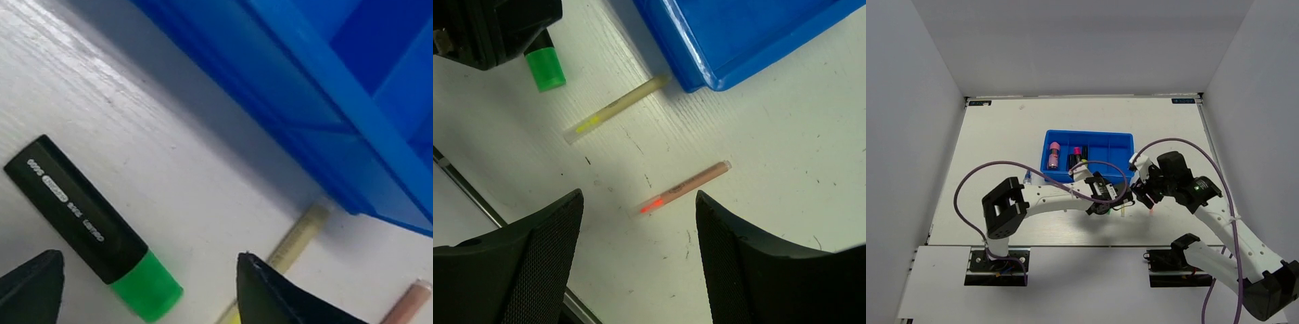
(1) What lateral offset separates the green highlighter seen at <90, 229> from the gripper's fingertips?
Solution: left by 2.8 centimetres
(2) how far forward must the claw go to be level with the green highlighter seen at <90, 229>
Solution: 3.5 centimetres
